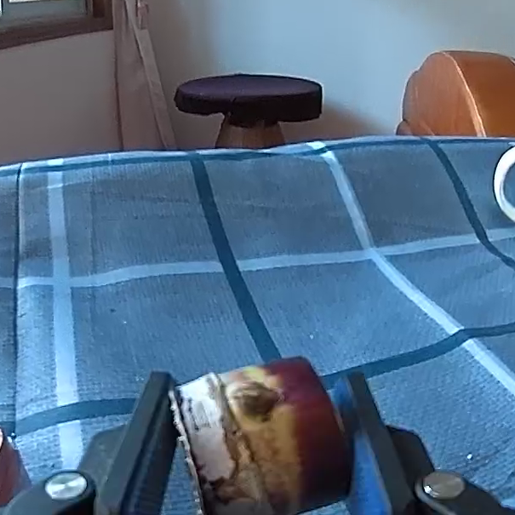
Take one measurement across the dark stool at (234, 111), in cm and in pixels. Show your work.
True size ≈ 54.2 cm
Edge pixels: (182, 111), (321, 111)
Size in the image = 321 − 182 = 139 px
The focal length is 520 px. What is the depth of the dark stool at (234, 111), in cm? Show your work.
Depth = focal length × true size ÷ size in the image = 520 × 54.2 ÷ 139 = 202.8 cm
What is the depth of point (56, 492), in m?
0.073
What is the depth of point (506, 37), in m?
2.050
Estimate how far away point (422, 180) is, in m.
0.398
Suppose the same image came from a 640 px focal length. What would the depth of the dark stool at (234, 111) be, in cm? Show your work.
Depth = focal length × true size ÷ size in the image = 640 × 54.2 ÷ 139 = 249.6 cm
